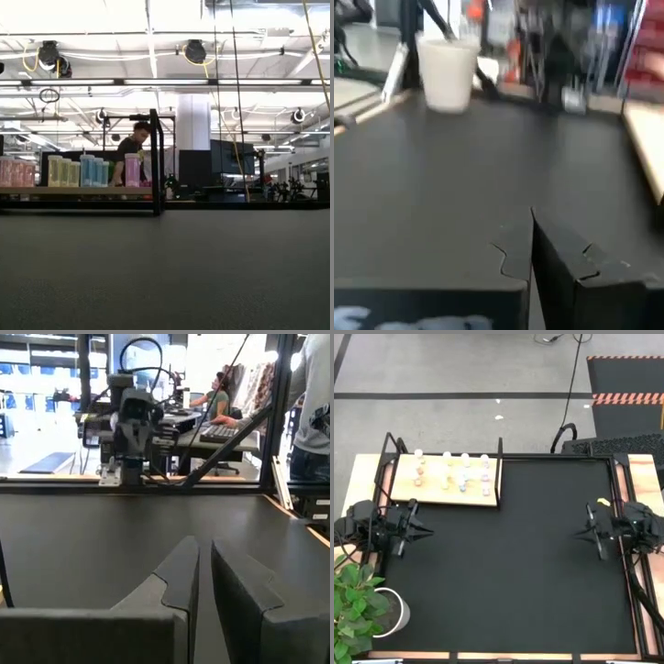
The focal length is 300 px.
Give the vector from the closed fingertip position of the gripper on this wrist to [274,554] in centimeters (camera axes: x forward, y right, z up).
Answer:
(37.4, 16.7, -7.1)

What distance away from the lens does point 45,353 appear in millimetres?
4418

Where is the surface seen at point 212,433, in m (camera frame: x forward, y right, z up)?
(1.174, 0.191, 0.259)

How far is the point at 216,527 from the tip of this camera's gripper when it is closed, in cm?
47.4

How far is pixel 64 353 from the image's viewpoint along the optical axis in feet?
14.629

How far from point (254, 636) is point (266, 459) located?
2.486 ft

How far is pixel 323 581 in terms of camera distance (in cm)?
41.3

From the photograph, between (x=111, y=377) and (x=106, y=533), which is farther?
(x=111, y=377)

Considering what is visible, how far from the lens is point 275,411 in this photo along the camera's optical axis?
72.3 cm

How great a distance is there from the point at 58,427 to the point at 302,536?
4774mm

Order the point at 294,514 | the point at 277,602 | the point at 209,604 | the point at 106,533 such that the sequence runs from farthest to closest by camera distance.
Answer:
the point at 294,514 → the point at 106,533 → the point at 209,604 → the point at 277,602

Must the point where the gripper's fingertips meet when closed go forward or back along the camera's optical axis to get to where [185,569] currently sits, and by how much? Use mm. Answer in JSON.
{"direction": "back", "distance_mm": 32}

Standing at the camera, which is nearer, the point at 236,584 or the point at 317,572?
the point at 236,584

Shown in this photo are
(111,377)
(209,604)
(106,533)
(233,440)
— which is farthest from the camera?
(233,440)

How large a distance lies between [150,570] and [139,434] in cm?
25.1

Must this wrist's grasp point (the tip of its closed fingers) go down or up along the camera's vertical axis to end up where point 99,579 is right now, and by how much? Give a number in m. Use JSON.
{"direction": "down", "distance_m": 0.088}

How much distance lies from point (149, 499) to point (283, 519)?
0.306m

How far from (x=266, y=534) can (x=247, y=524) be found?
52 millimetres

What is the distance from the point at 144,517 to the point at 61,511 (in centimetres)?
17.4

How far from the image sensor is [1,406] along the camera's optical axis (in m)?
4.525

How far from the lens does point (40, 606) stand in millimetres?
348

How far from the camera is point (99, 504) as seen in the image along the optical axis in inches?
26.46

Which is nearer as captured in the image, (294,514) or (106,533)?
(106,533)

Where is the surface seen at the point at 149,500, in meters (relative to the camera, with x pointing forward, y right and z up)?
(0.706, -0.035, -0.003)

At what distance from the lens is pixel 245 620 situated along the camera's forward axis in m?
0.067

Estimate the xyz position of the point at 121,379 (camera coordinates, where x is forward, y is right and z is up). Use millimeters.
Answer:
(589, -85, 236)

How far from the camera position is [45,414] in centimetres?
467.2
